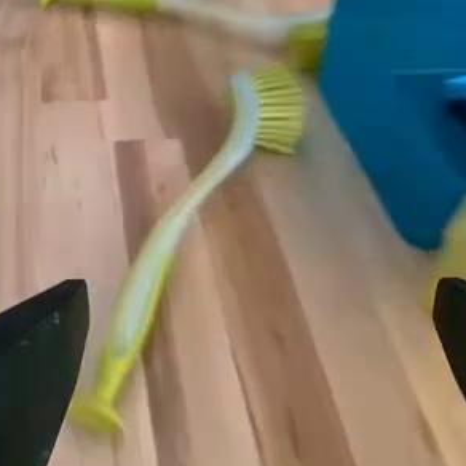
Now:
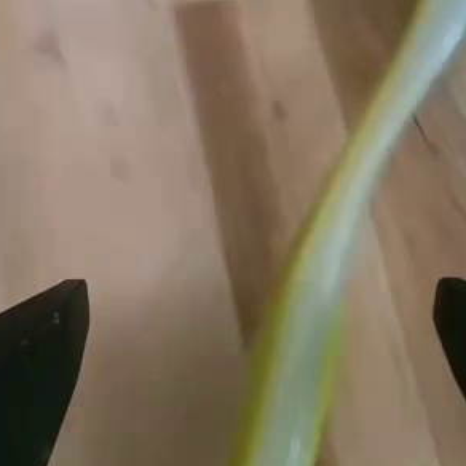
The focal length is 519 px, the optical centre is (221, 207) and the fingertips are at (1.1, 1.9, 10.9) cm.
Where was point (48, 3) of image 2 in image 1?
[55, 135]
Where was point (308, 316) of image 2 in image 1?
[154, 256]
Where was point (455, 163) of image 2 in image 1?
[250, 214]
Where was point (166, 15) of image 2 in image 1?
[110, 146]
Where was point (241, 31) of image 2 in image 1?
[145, 154]
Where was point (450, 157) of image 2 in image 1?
[247, 211]
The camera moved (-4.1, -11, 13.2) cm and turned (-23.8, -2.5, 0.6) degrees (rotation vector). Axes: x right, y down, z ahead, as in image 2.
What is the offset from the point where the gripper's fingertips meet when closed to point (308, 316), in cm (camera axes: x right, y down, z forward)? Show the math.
Match in image 1: (154, 256)
Lens distortion: small
Corrected for the turn = (154, 256) rotated by (23.8, 2.5, -0.6) degrees = (174, 35)
Disparity in y = 35 − 316 = -281 px
Pixels from centre = 35 − 207 = -172 px
Depth = (focal length × move down − pixels from centre × move ahead) / disparity = (519 × (-11) − (-172) × 13.2) / (-281) = (-5709 − (-2270.4)) / (-281) = -3438.6 / (-281) = 12.2 cm
Right of the camera = (x − centre x) × depth / focal length = (308 − 221) × 12.2 / 519 = 2.0 cm
Down from the camera = (y − centre y) × depth / focal length = (316 − 207) × 12.2 / 519 = 2.6 cm
Offset = (right, down, depth) − fingertips = (2.0, 2.6, 12.2) − (1.1, 1.9, 10.9) = (0.9, 0.7, 1.3) cm
Between the fingers? maybe
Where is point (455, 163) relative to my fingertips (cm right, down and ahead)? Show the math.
Match in image 1: (250, 214)
Lens distortion: small
Corrected for the turn = (250, 214) rotated by (23.8, 2.5, -0.6) degrees = (276, -15)
Disparity in x = 276 − 455 = -179 px
Pixels from centre = 276 − 221 = 55 px
Depth = (focal length × move right − pixels from centre × move ahead) / disparity = (519 × (-4.1) − 55 × 13.2) / (-179) = (-2127.9 − 726) / (-179) = -2853.9 / (-179) = 15.9 cm
Right of the camera = (x − centre x) × depth / focal length = (455 − 221) × 15.9 / 519 = 7.2 cm
Down from the camera = (y − centre y) × depth / focal length = (163 − 207) × 15.9 / 519 = -1.3 cm
Offset = (right, down, depth) − fingertips = (7.2, -1.3, 15.9) − (1.1, 1.9, 10.9) = (6.1, -3.2, 5.0) cm
Between the fingers? no
